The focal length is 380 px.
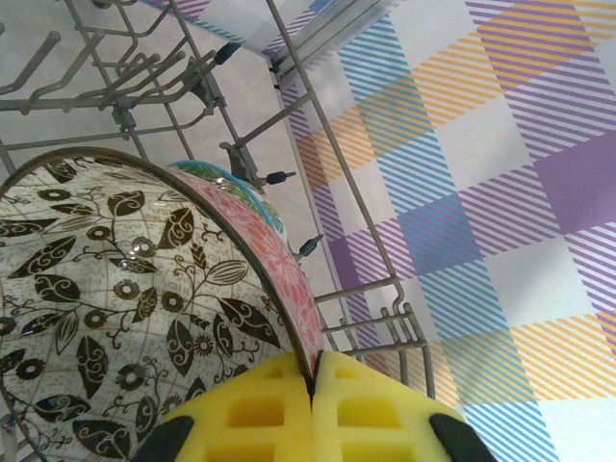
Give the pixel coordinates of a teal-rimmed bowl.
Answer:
(232, 188)

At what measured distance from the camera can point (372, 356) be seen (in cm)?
56.0

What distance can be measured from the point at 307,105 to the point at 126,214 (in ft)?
1.667

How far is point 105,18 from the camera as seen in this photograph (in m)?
0.354

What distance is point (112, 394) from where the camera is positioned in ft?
0.481

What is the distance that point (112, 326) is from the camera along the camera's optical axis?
15.0 cm

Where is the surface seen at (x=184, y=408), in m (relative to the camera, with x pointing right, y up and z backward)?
(-0.021, -0.031, -0.066)

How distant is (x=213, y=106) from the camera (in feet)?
1.025

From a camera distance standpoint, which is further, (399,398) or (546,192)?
(546,192)

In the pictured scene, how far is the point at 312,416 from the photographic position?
6.4 centimetres

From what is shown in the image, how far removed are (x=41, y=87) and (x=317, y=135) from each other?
0.394 meters

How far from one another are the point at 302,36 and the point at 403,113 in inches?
7.73

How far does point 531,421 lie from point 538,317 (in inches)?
4.95

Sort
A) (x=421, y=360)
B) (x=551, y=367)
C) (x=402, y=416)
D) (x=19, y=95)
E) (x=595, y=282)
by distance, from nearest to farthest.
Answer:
(x=402, y=416), (x=19, y=95), (x=595, y=282), (x=551, y=367), (x=421, y=360)

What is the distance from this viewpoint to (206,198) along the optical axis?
3.55 inches

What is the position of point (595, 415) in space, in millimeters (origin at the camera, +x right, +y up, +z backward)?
(315, -197, -405)

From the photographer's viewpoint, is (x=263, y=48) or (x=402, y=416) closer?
(x=402, y=416)

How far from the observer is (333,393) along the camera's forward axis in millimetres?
70

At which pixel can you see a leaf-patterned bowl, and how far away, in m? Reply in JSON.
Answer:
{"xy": [126, 290], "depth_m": 0.152}
